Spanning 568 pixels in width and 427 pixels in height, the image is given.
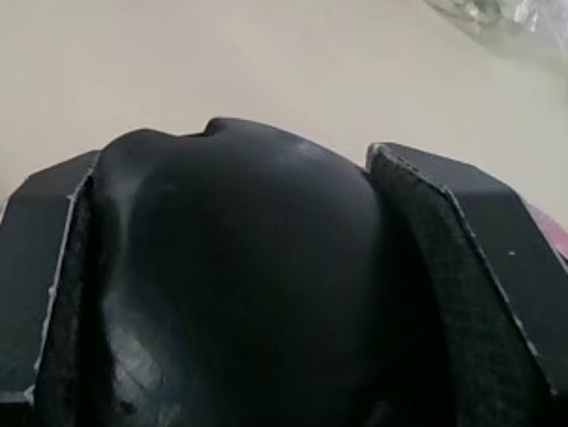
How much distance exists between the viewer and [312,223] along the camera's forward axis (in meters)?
0.079

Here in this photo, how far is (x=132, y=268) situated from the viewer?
7.2 cm

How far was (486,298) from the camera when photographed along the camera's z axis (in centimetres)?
6.9

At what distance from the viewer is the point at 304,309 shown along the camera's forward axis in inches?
2.85

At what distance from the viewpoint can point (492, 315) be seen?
68 mm

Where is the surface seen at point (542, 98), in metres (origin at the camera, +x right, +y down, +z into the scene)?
(0.225, -0.103, 0.666)

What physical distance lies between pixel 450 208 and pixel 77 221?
0.038 m

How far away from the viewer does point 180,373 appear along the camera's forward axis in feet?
0.223

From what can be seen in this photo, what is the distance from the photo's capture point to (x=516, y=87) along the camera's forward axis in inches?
26.50

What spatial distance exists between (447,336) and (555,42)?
68.4 cm

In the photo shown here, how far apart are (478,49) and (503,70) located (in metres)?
0.033

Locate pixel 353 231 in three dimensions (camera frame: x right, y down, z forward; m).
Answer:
(0.007, 0.002, 0.080)

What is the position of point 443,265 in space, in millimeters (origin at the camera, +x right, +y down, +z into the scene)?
(16, 5, 77)

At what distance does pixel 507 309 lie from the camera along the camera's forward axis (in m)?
0.066

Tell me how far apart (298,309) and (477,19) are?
69.9cm

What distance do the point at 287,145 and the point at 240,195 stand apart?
0.013 metres

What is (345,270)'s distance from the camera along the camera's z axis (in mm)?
76
